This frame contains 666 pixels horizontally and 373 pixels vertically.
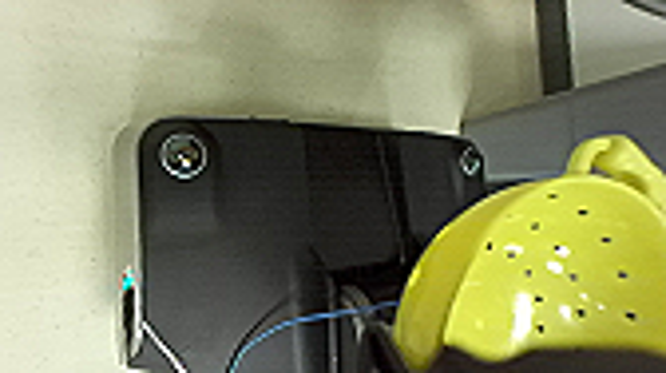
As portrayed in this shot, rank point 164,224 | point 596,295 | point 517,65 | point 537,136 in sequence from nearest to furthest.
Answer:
point 596,295
point 164,224
point 537,136
point 517,65

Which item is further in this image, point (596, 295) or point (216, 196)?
point (216, 196)

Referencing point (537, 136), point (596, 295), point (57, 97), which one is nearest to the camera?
point (596, 295)

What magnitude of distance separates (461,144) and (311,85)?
1.298 feet

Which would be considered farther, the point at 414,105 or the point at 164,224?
the point at 414,105

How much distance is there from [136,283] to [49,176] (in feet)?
1.20

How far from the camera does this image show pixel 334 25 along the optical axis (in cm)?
94.3

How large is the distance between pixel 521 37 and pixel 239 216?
1.39 m

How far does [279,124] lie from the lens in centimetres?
52.9

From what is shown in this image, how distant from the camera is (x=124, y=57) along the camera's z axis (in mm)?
697

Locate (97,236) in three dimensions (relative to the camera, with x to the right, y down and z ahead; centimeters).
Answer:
(-43.3, 9.1, 66.0)

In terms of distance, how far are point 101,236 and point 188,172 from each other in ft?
1.11

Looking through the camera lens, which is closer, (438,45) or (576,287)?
(576,287)

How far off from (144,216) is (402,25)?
3.026ft

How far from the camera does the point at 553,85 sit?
1.45 meters

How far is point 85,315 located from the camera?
64.5 cm

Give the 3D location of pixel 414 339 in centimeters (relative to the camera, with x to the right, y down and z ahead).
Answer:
(3.2, 6.1, 14.3)

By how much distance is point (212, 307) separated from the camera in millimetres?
448

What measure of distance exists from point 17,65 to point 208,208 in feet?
1.57

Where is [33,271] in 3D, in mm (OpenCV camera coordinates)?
(-514, 146, 617)

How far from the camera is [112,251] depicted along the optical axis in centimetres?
66.8

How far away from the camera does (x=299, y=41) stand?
88.8 centimetres

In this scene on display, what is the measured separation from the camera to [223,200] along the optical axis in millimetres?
476
